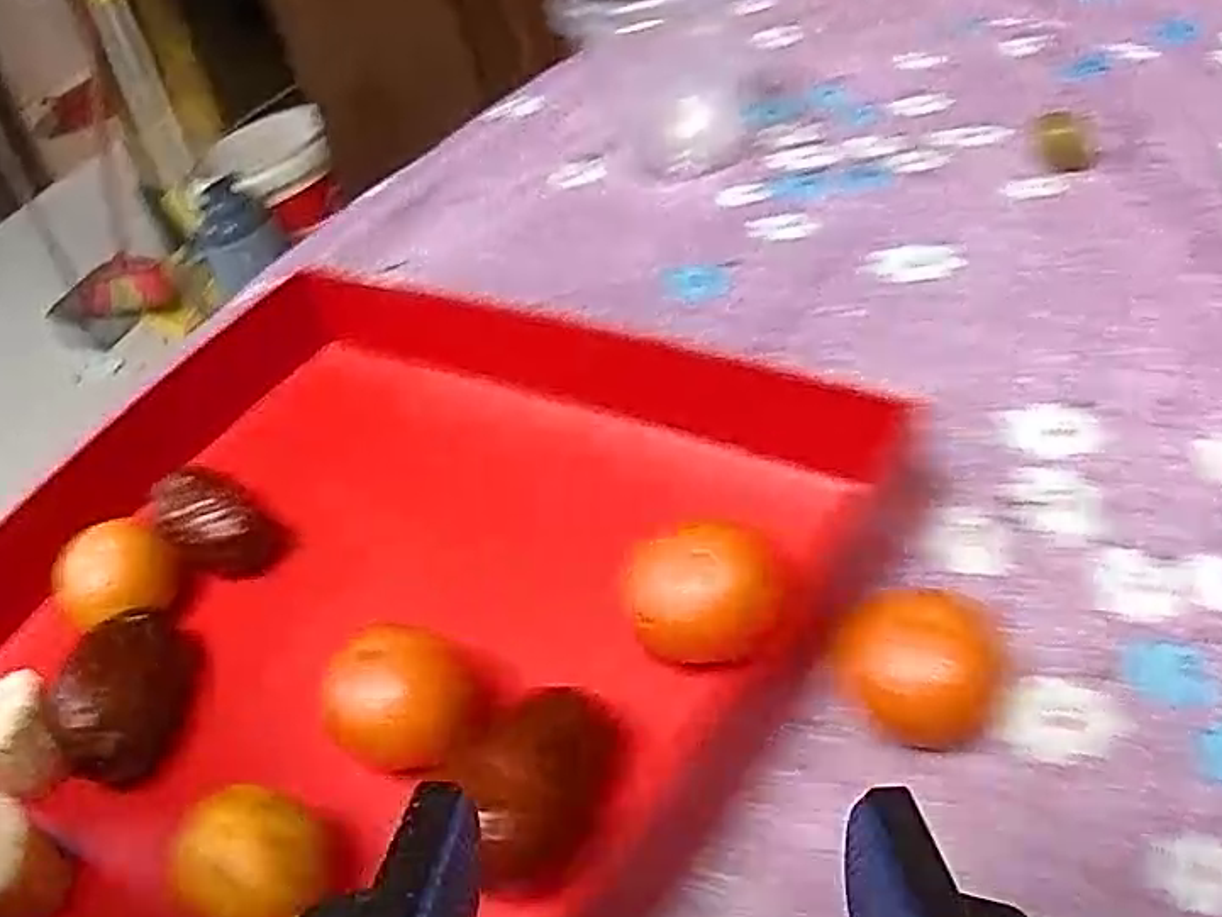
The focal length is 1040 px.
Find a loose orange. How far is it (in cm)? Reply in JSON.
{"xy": [919, 668], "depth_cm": 19.5}
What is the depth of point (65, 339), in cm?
210.4
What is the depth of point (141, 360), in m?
1.96
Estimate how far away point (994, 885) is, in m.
0.18
